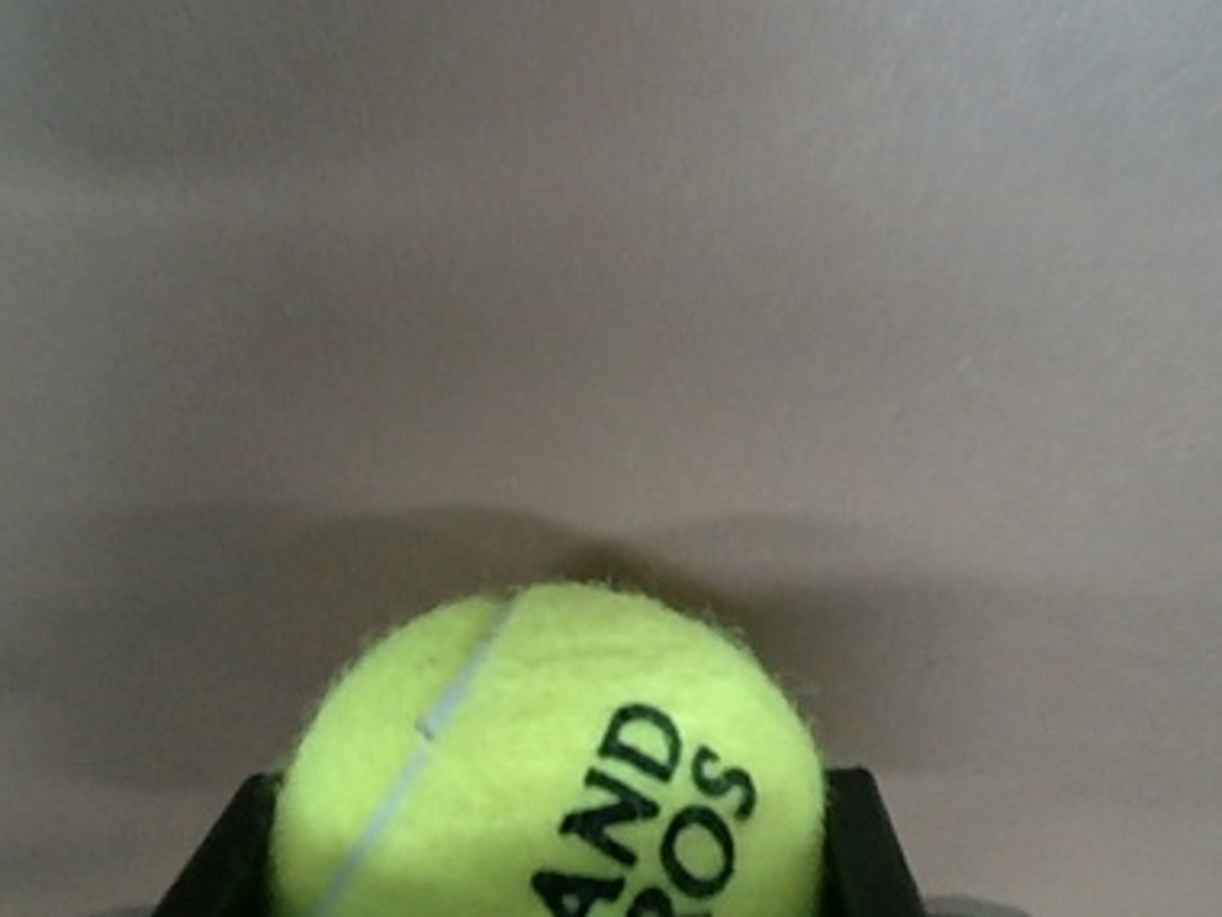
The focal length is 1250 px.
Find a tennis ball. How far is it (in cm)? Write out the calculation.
Location: (545, 847)
Edges: (274, 860), (818, 860)
Size in pixels = 818 − 274 = 544 px
True size ≈ 5.8 cm
Distance from the camera = focal length × true size / size in pixels = 1250 × 5.8 / 544 = 13.3 cm
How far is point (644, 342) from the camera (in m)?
0.159
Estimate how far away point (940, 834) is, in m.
0.186
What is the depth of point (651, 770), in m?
0.127
